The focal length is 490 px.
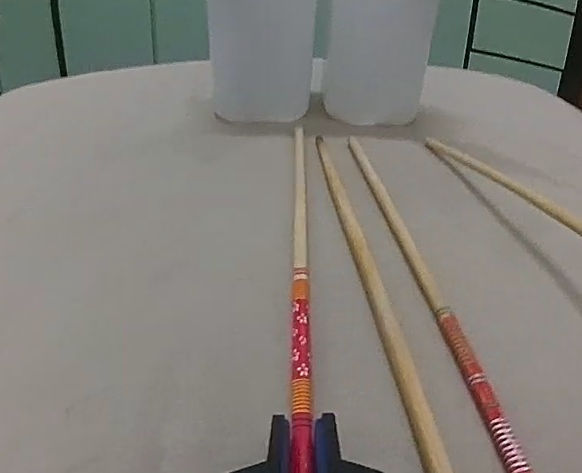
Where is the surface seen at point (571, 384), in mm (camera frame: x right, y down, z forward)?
(99, 49, 146)

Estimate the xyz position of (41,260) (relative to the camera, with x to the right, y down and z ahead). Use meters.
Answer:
(-0.111, 0.008, 0.198)

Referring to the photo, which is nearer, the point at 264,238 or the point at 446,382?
the point at 446,382

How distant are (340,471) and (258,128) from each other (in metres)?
0.254

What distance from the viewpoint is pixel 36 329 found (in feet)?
0.536

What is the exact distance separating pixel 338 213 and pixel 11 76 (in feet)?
6.118

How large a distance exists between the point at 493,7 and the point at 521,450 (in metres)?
1.750

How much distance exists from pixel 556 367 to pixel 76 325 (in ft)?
0.577

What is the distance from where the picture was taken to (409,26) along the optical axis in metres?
0.284

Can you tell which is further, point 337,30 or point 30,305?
point 337,30

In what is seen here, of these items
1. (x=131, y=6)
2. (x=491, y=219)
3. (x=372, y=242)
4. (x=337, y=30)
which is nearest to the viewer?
(x=372, y=242)

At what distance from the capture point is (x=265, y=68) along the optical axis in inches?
11.79

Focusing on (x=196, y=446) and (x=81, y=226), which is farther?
(x=81, y=226)

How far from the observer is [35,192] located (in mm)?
247

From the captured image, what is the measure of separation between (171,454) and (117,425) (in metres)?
0.020

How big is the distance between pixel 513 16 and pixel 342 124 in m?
1.564

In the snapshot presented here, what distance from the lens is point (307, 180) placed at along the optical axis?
25.5 cm

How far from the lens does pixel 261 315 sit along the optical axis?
172mm

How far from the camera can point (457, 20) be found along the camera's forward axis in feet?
5.095

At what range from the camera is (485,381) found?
0.143 m

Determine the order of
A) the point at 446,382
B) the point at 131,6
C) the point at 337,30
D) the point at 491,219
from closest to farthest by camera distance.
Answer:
the point at 446,382
the point at 491,219
the point at 337,30
the point at 131,6

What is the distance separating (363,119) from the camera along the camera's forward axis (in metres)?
0.323

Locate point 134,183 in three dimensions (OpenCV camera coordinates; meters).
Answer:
(-0.083, -0.030, 0.252)
